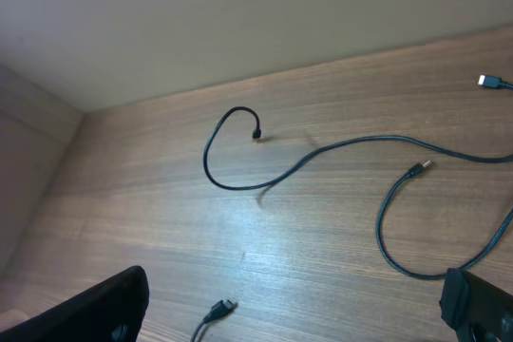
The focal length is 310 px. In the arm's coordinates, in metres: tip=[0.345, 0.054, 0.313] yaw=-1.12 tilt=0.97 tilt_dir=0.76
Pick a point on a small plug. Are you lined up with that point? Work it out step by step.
Small plug: pixel (224, 307)
Where the gripper would land, going straight down: (410, 317)
Error right in the image ≈ -0.262 m
Error up in the image ≈ 0.014 m
Image right, in the arm's axes = (cos(yaw), sin(yaw)) = (cos(-1.12), sin(-1.12)) = (0.436, -0.900)
Image up, in the arm's axes = (-sin(yaw), cos(yaw)) = (0.900, 0.436)
Move = error right × image right + error up × image up = -0.262 × (0.436, -0.900) + 0.014 × (0.900, 0.436) = (-0.102, 0.242) m
Target = tip + move = (0.345, 0.054) + (-0.102, 0.242) = (0.243, 0.296) m
Distance to move = √((-0.102)² + 0.242²) = 0.263 m
Lined up (within 0.02 m)? 0.263 ≥ 0.02, so no
